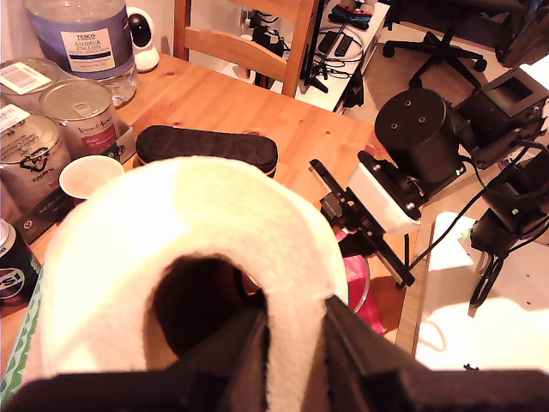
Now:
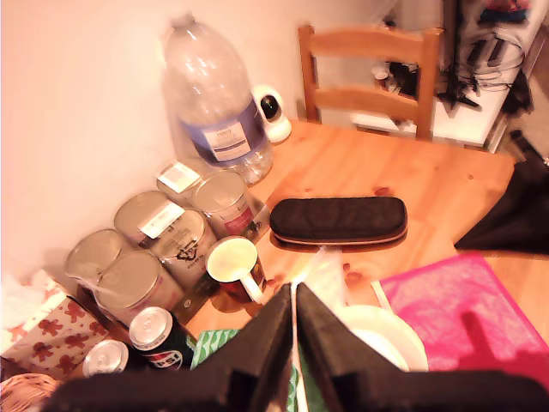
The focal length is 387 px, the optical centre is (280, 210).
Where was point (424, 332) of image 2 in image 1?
hidden
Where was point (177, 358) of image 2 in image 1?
[18, 279]
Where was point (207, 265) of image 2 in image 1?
[58, 180]
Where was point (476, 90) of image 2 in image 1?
[324, 74]
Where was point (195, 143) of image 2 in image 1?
[44, 43]
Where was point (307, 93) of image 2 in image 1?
[177, 30]
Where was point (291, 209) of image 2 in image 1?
[161, 136]
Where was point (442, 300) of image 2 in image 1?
hidden
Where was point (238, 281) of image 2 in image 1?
hidden
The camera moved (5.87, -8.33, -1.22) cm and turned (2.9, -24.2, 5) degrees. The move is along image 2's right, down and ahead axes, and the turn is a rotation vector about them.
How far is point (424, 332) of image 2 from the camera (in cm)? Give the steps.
In image 1: hidden, so can't triangulate
Estimated depth ≈ 53.8 cm
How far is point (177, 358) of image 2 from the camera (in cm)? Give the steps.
In image 1: (18, 279)
Lens distortion: small
With the camera's turn undone = (18, 279) rotated by (-2.9, 24.2, -5) degrees = (217, 300)
Shift in y = 300 - 358 = -58 px
Pixels from centre = 300 - 210 = 90 px
Depth = (focal length · move down - pixels from centre · move ahead) / shift = (387 · (-8.33) - 90 · (-1.22)) / (-58) = (-3223.71 - (-109.8)) / (-58) = -3113.91 / (-58) = 53.7 cm
